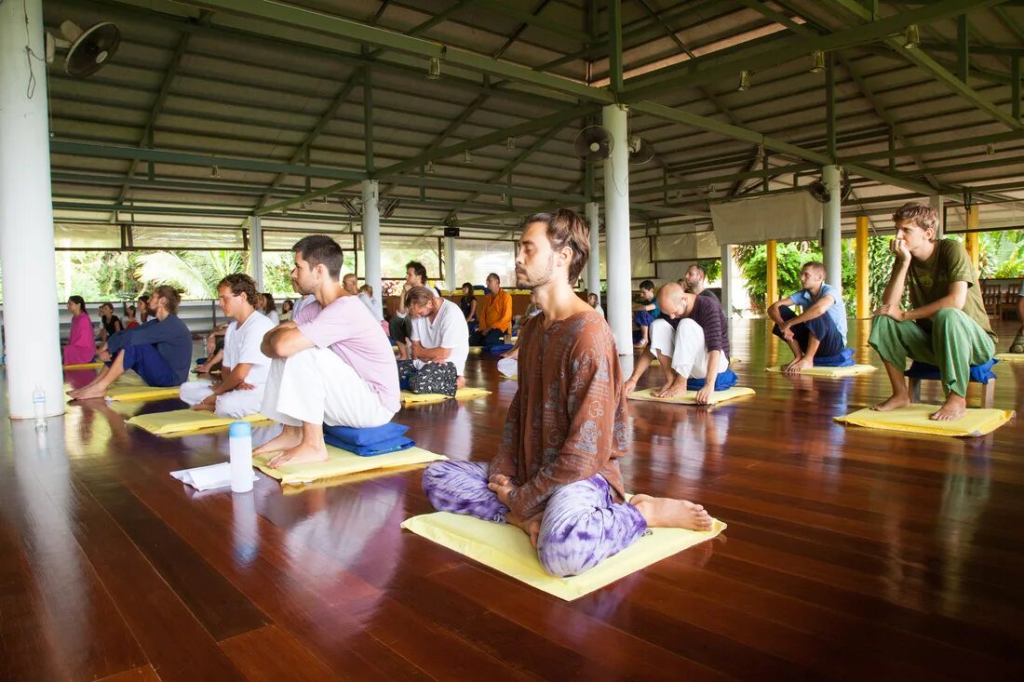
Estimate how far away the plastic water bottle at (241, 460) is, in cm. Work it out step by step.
Edge pixels: (240, 420), (245, 492)
True size ≈ 26.3 cm
Size in the image = sqrt((245 - 240)^2 + (492 - 420)^2) = 72 px
Focal length ≈ 700 px
Depth = focal length * true size / size in the image = 700 * 26.3 / 72 = 255.7 cm
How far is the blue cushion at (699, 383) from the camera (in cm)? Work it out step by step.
Edge pixels: (687, 388), (738, 377)
True size ≈ 35.3 cm
Size in the image = sqrt((738 - 687)^2 + (388 - 377)^2) = 52 px
Depth = focal length * true size / size in the image = 700 * 35.3 / 52 = 475.2 cm
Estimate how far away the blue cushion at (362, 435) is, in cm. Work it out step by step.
Edge pixels: (325, 437), (406, 432)
True size ≈ 35.3 cm
Size in the image = sqrt((406 - 325)^2 + (437 - 432)^2) = 81 px
Depth = focal length * true size / size in the image = 700 * 35.3 / 81 = 305.1 cm
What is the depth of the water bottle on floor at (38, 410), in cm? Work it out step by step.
Edge pixels: (38, 385), (39, 429)
True size ≈ 26.6 cm
Size in the image = sqrt((39 - 38)^2 + (429 - 385)^2) = 44 px
Depth = focal length * true size / size in the image = 700 * 26.6 / 44 = 423.2 cm
